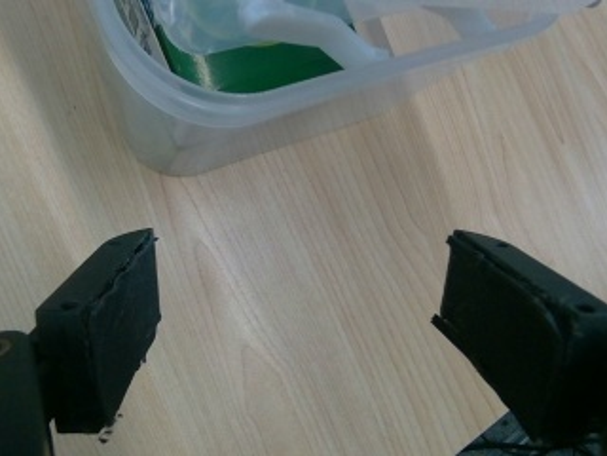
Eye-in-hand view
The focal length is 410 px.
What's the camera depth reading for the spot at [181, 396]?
around 19.2 cm
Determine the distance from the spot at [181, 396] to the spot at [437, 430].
around 15.4 cm
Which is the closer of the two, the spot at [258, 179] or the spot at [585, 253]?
the spot at [258, 179]
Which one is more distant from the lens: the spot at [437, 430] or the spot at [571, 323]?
the spot at [437, 430]
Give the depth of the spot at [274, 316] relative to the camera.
around 21.8 cm
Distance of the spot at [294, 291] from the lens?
around 22.4 cm
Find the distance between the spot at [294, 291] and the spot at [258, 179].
around 6.4 cm
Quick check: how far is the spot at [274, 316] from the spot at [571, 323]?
around 16.3 cm
